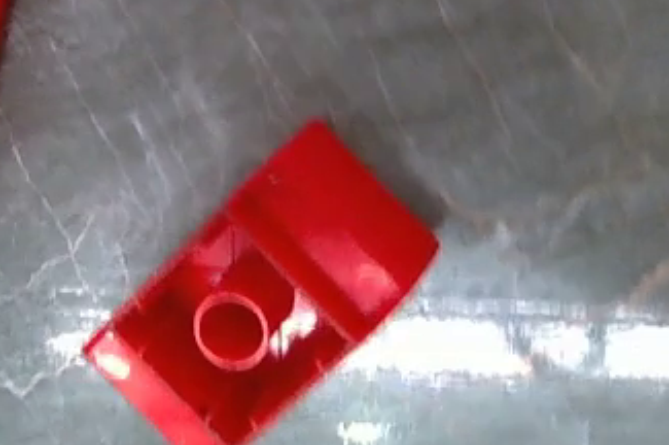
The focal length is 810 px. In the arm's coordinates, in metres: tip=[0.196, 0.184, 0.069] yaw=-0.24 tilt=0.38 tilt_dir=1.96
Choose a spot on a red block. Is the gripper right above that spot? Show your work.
Red block: at (307, 258)
Going straight down, the gripper lands at: (374, 297)
Gap right in the image ~ -0.011 m
Gap up in the image ~ 0.006 m
Image right, in the arm's axes = (cos(yaw), sin(yaw)) = (cos(-0.24), sin(-0.24)) = (0.971, -0.238)
Image up, in the arm's axes = (-sin(yaw), cos(yaw)) = (0.238, 0.971)
Move = gap right * image right + gap up * image up = -0.011 * (0.971, -0.238) + 0.006 * (0.238, 0.971) = (-0.009, 0.008) m
Target = tip + move = (0.196, 0.184) + (-0.009, 0.008) = (0.187, 0.192) m
Distance to move = sqrt((-0.009)**2 + 0.008**2) = 0.012 m
Lined up (within 0.02 m)? 0.012 < 0.02, so yes
